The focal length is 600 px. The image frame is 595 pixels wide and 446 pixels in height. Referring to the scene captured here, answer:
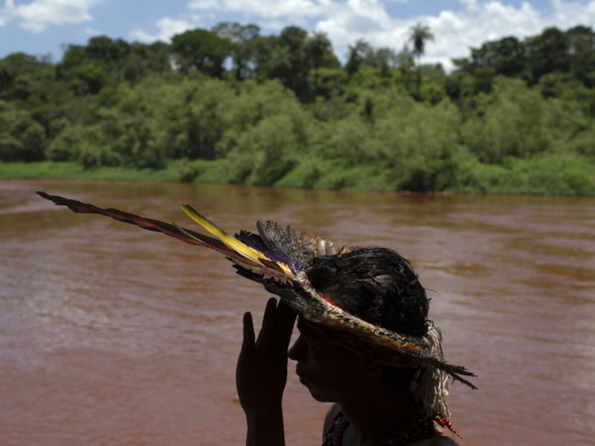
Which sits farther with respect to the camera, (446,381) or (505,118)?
(505,118)

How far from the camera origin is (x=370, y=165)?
35281 millimetres

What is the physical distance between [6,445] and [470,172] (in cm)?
2954

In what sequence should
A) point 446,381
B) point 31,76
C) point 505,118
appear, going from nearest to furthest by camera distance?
point 446,381, point 505,118, point 31,76

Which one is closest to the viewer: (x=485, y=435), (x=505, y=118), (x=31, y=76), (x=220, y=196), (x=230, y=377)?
(x=485, y=435)

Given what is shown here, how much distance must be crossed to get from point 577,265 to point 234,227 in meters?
7.21

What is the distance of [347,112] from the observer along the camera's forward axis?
45.9m

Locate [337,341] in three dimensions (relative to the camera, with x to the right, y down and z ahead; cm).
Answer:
(7, 21, 105)

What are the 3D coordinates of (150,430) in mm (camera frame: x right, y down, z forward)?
(-883, 1250, 3600)

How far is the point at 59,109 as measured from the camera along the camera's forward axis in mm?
55188

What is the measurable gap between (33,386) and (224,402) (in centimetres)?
136

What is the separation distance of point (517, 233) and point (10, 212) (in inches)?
541

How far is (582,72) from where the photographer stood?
46.7 m

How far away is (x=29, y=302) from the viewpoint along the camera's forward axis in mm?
6520

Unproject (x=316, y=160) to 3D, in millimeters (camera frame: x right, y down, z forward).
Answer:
(1149, -3877, 37031)

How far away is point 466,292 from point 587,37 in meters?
61.9

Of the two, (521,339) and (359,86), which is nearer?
(521,339)

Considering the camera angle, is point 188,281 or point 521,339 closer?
point 521,339

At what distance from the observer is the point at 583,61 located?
49.2m

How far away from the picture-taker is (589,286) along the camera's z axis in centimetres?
779

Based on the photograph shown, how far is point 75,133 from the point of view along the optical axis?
50.9 m

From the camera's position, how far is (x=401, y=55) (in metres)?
60.6

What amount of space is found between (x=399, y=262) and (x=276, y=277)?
0.23 m
